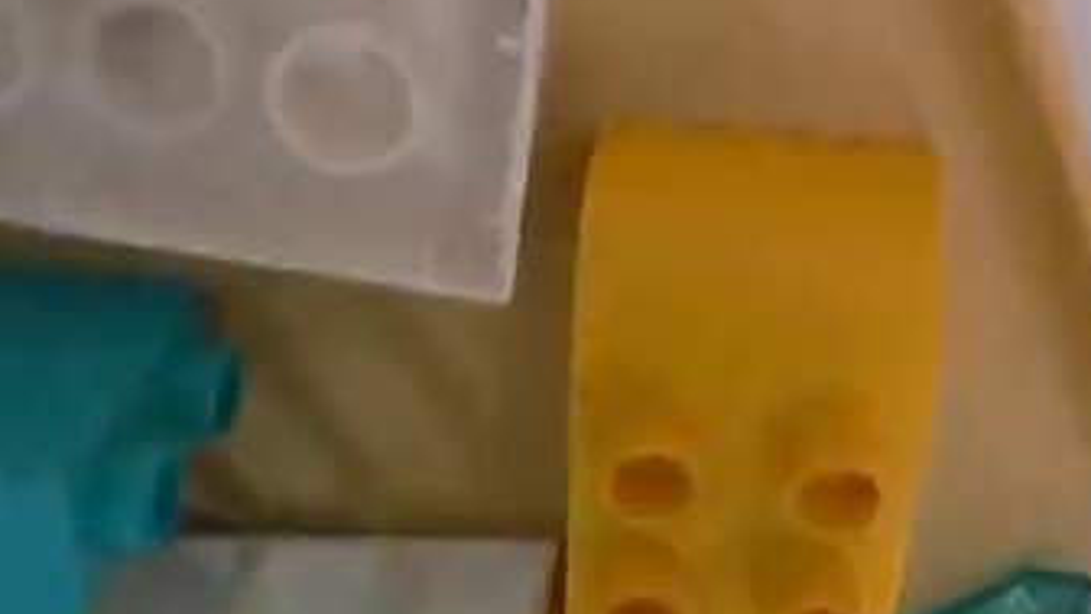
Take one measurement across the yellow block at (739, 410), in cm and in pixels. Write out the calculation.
Real size ~ 3.3 cm
Edges: (572, 399), (934, 423)
Apparent size = sqrt((934 - 572)**2 + (423 - 399)**2) = 363 px
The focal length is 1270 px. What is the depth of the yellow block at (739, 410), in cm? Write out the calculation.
Depth = focal length * real size / apparent size = 1270 * 3.3 / 363 = 11.5 cm
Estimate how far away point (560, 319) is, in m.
0.131
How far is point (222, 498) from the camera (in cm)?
14.3
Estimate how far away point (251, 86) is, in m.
0.107
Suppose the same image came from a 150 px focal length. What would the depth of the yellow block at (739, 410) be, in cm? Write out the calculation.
Depth = focal length * real size / apparent size = 150 * 3.3 / 363 = 1.4 cm
